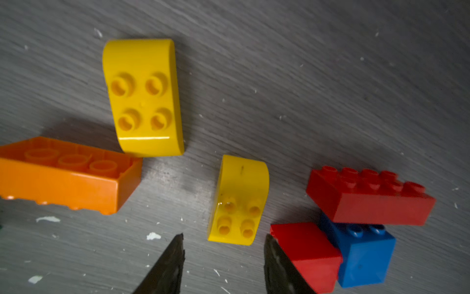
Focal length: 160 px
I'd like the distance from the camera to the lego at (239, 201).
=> 4.2 in
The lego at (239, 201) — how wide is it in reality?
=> 1.3 in
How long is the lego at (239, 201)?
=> 2.2 in
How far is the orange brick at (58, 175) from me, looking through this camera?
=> 3.2 in
